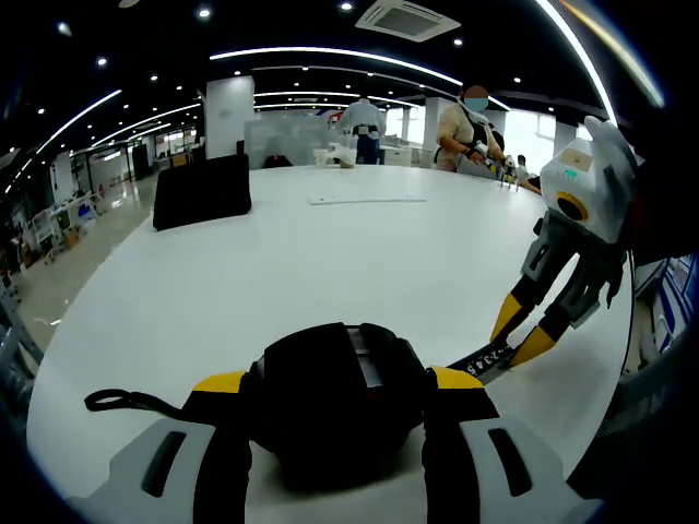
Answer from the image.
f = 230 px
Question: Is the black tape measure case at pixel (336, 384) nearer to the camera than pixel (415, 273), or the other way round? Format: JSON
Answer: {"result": "black tape measure case at pixel (336, 384)"}

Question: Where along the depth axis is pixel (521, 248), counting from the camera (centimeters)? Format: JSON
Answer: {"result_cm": 38.0}

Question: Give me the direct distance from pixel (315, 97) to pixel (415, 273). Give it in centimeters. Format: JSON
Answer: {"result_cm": 651.0}

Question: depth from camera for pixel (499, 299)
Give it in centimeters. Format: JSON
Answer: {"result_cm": 24.2}

